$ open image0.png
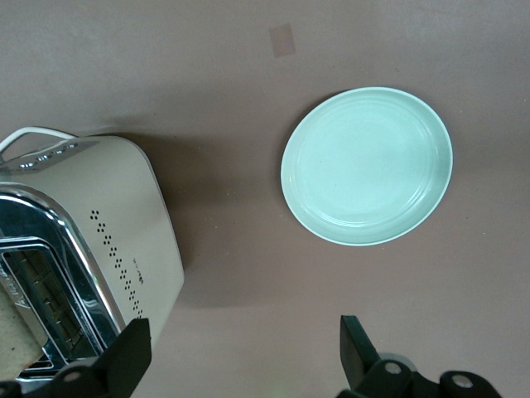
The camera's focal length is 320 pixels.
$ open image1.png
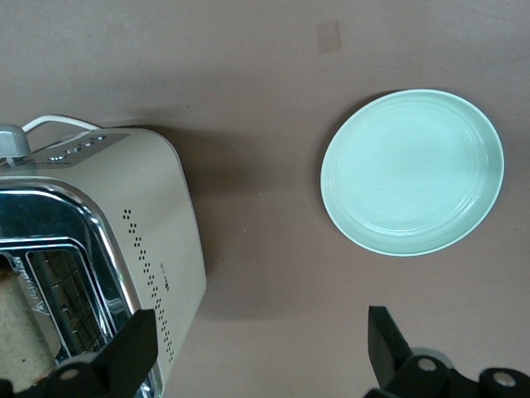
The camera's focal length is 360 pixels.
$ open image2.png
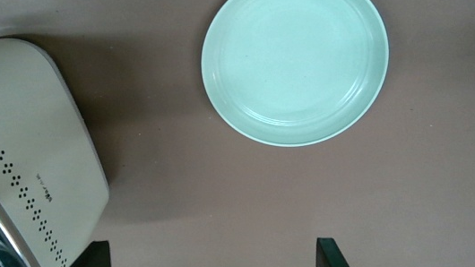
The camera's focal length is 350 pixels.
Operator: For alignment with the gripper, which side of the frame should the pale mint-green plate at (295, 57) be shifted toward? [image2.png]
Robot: left
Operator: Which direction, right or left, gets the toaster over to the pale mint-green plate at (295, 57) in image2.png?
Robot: right
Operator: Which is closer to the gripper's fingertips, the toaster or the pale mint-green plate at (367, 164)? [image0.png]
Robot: the toaster
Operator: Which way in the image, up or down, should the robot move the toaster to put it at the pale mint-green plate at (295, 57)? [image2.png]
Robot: up
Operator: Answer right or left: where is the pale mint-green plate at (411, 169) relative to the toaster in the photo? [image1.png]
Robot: right
